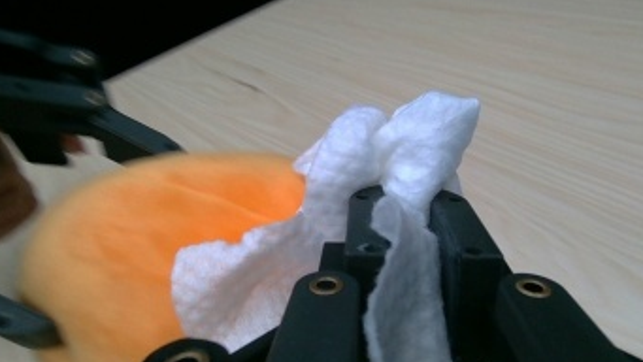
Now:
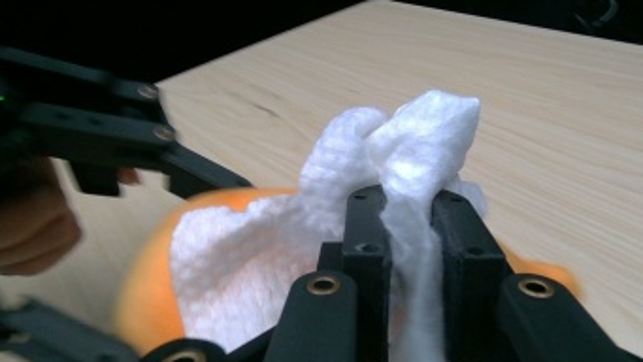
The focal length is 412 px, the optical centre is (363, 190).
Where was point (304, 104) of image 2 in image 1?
[287, 77]
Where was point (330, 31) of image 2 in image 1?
[314, 0]
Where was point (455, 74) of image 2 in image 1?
[442, 34]
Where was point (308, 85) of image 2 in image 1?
[291, 57]
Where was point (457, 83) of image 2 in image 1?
[444, 43]
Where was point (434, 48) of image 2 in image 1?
[421, 8]
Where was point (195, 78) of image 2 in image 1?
[177, 59]
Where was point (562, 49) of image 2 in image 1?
out of view
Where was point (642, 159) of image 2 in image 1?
[639, 107]
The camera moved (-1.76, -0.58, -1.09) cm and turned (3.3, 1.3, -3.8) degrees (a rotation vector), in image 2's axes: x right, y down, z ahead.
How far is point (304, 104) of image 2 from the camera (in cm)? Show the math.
Same point in image 1: (287, 77)
Lens distortion: small
Corrected for the turn = (287, 77) rotated by (-3.3, -1.3, 3.8) degrees = (285, 97)
Disparity in x = 285 - 304 = -19 px
Pixels from centre = 285 - 363 = -78 px
Depth = (focal length * move right - pixels from centre * move ahead) / disparity = (412 * (-1.76) - (-78) * (-1.09)) / (-19) = (-725.12 - 85.02) / (-19) = -810.14 / (-19) = 42.6 cm
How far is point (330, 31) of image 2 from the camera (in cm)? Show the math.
Same point in image 1: (314, 0)
Lens distortion: small
Corrected for the turn = (314, 0) rotated by (-3.3, -1.3, 3.8) degrees = (317, 25)
Disparity in x = 317 - 330 = -13 px
Pixels from centre = 317 - 363 = -46 px
Depth = (focal length * move right - pixels from centre * move ahead) / disparity = (412 * (-1.76) - (-46) * (-1.09)) / (-13) = (-725.12 - 50.14) / (-13) = -775.26 / (-13) = 59.6 cm
